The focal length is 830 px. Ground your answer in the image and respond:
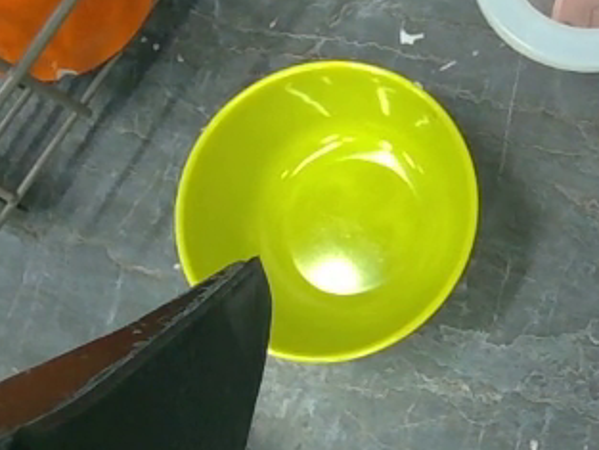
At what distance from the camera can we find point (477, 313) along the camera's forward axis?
0.34 meters

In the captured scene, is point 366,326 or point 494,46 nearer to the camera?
point 366,326

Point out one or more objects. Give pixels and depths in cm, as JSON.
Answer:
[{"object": "lime-green bowl", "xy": [326, 205], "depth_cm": 35.4}]

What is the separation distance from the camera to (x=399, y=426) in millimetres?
337

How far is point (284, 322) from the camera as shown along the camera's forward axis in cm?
32.8

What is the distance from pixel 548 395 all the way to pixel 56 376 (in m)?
0.26

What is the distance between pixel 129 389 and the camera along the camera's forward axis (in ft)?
0.32

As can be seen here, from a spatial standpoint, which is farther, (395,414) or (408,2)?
(408,2)

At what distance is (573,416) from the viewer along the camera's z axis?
1.041ft

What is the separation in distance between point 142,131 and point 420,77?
0.13 meters

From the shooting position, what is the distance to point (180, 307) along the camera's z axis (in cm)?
12.5

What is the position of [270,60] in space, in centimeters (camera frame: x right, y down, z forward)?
(-1.2, -7.5, 38.5)

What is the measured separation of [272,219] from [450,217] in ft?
0.26

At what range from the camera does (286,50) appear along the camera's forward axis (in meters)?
0.38

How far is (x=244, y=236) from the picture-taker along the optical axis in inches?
13.74

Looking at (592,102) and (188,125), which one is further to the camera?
(188,125)

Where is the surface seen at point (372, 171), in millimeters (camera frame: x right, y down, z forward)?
(31, -22, 349)

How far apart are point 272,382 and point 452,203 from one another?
108mm
